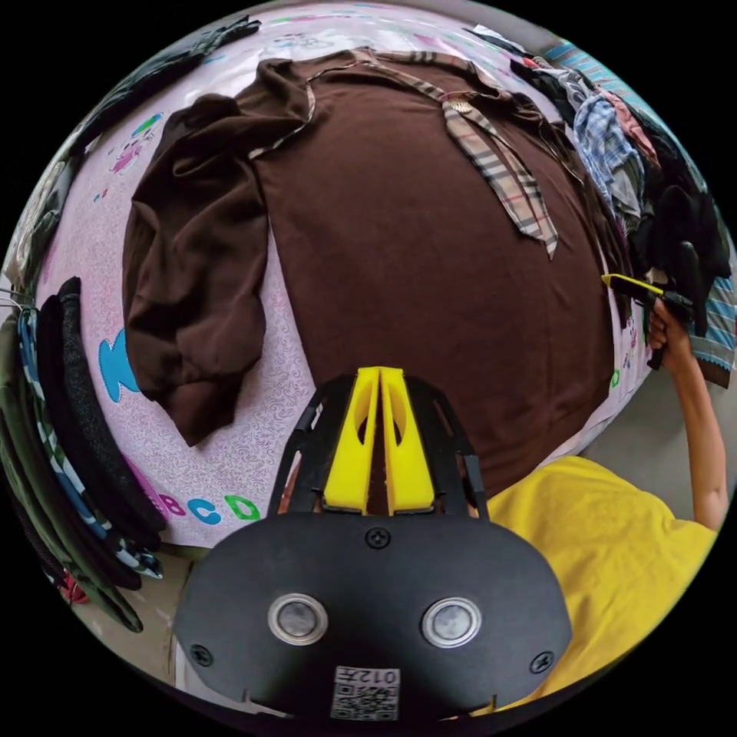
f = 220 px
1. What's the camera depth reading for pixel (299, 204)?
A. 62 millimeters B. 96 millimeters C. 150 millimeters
C
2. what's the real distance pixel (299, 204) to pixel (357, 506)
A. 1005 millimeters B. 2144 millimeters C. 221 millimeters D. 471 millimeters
C
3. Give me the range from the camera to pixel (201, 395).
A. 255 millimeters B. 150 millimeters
B
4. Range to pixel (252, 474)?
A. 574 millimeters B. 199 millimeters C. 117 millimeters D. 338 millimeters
B
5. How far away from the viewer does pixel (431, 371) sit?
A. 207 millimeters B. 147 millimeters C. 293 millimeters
A
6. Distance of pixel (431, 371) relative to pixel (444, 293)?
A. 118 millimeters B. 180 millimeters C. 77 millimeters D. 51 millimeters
C
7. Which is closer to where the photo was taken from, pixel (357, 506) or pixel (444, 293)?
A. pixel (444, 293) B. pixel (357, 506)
B
